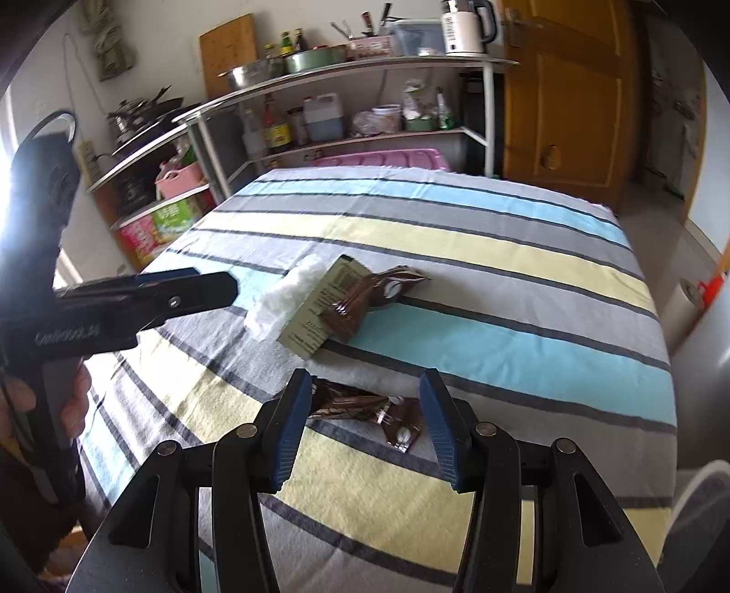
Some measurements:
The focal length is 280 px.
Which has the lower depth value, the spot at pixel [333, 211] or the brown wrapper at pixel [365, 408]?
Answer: The brown wrapper at pixel [365, 408]
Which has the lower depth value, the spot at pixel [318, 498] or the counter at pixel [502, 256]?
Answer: The spot at pixel [318, 498]
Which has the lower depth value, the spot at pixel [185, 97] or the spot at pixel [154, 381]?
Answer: The spot at pixel [154, 381]
